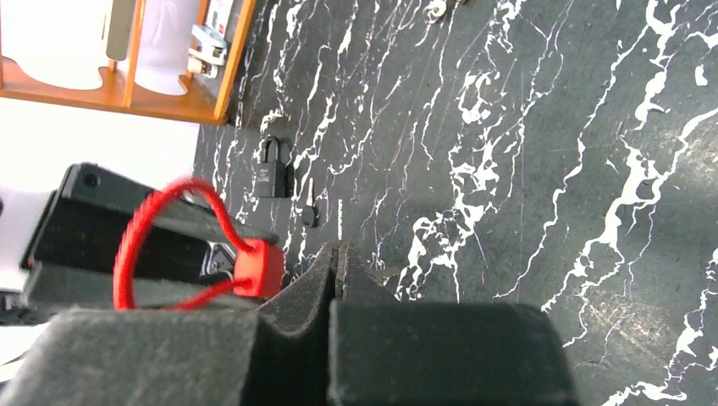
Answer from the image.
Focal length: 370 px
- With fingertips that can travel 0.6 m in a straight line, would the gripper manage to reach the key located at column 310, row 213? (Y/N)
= Y
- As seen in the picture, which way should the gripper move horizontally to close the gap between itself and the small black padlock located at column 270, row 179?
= left
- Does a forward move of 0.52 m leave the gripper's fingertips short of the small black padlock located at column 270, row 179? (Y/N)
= N
